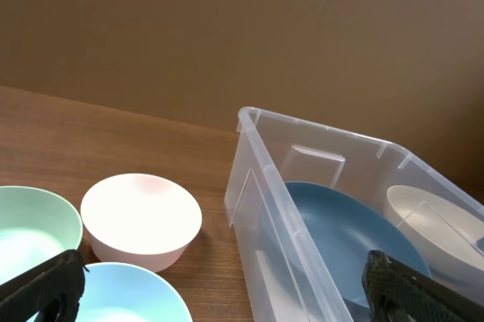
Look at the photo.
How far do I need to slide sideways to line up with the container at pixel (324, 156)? Right 0.146 m.
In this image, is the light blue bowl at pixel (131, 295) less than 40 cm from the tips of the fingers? Yes.
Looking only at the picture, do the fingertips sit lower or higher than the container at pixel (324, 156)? Lower.
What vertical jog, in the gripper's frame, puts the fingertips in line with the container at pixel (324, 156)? Down 0.110 m.
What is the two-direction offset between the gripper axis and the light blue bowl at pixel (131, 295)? Left 0.077 m, down 0.133 m.
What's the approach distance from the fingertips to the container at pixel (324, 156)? Approx. 0.318 m.
